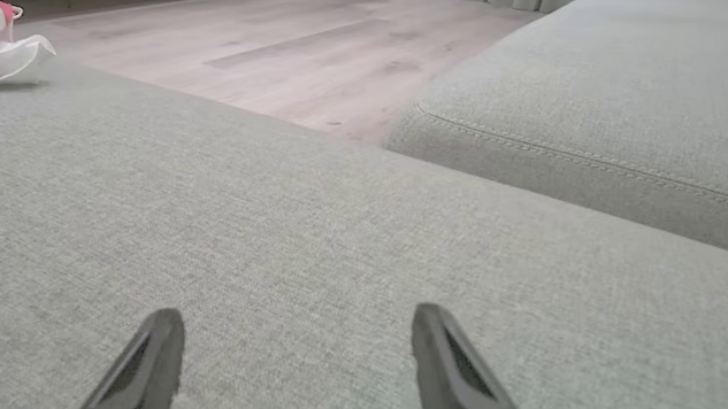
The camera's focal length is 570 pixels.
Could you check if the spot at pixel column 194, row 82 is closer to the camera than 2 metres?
Yes.
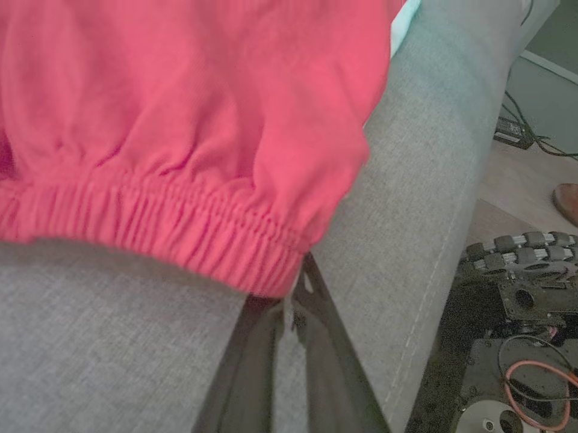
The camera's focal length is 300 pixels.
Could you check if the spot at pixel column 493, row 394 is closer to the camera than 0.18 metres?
No.
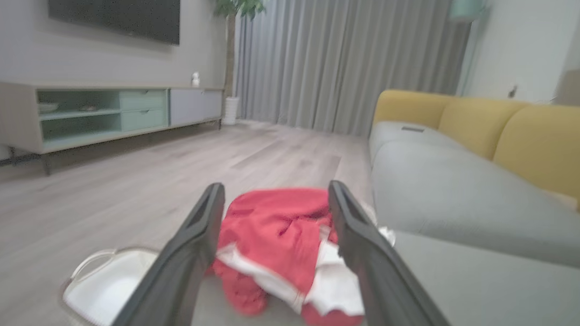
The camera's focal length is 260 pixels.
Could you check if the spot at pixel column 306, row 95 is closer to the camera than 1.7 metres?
No.
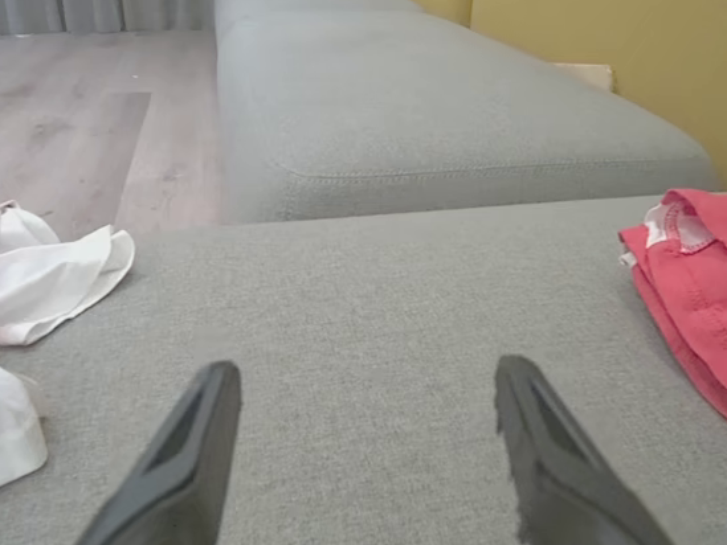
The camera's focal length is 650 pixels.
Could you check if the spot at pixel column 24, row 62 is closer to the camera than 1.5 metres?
No.
